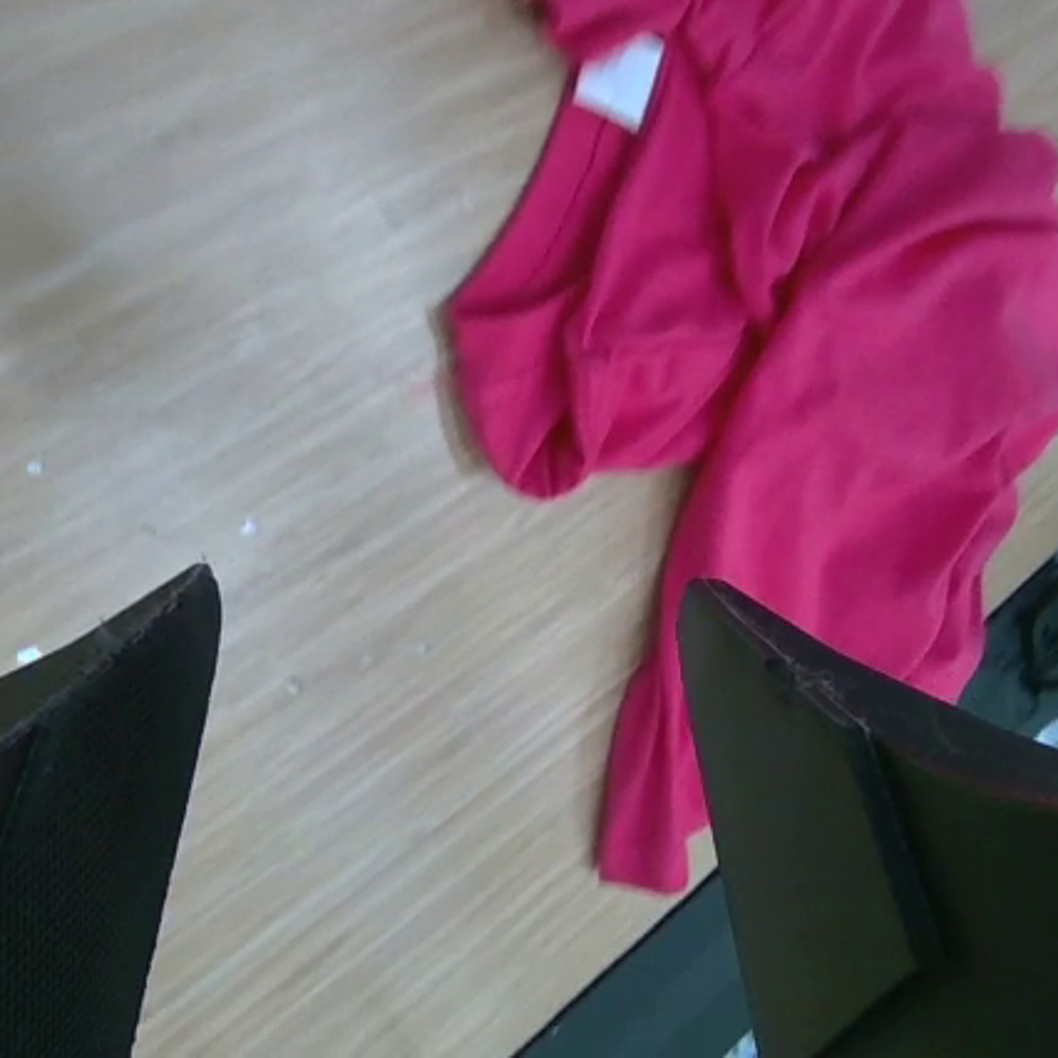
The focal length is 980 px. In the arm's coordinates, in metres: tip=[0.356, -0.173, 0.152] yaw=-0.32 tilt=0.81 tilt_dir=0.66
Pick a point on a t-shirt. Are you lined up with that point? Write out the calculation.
T-shirt: pixel (798, 314)
Spot straight below the gripper: (199, 433)
Gap right in the image: about 0.196 m
Gap up in the image: about 0.027 m
Image right, in the arm's axes = (cos(yaw), sin(yaw)) = (cos(-0.32), sin(-0.32)) = (0.949, -0.315)
Image up, in the arm's axes = (-sin(yaw), cos(yaw)) = (0.315, 0.949)
Move = gap right * image right + gap up * image up = 0.196 * (0.949, -0.315) + 0.027 * (0.315, 0.949) = (0.195, -0.036) m
Target = tip + move = (0.356, -0.173) + (0.195, -0.036) = (0.551, -0.209) m
Distance to move = sqrt(0.195^2 + (-0.036)^2) = 0.198 m
Lined up (within 0.02 m)? 0.198 >= 0.02, so no
